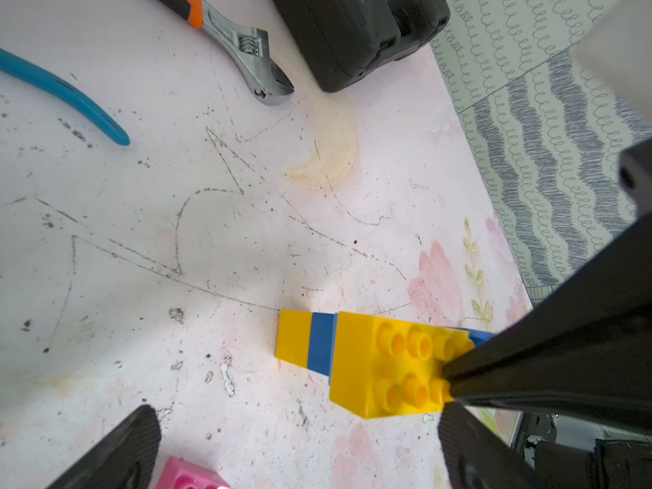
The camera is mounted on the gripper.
1. if the hand moves 4 inches straight ahead, does it still fall short of the black case located at 350,34
(Y/N)
Y
2. What is the two-direction offset between the gripper axis and the black case located at 350,34? Roughly is fine.
right: 2 inches, then up: 5 inches
